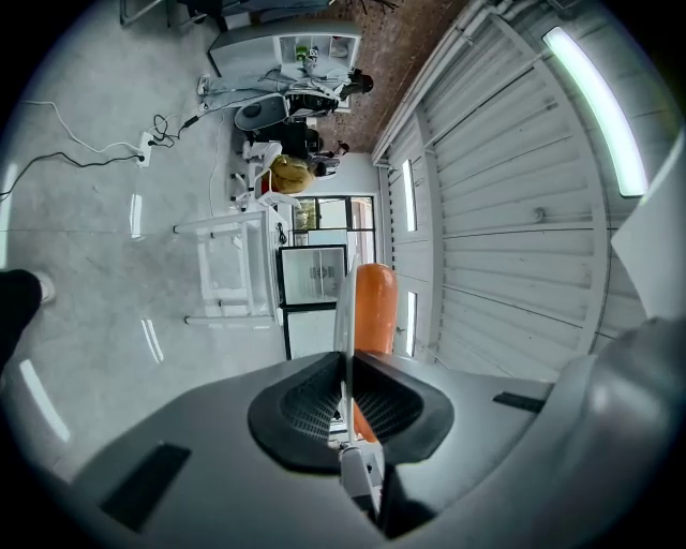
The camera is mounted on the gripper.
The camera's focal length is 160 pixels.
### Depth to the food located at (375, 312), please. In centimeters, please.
around 12.0 cm

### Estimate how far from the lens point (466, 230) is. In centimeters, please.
around 177.3 cm

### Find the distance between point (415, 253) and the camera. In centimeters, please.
around 306.8 cm

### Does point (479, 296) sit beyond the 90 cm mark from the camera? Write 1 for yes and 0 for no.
1

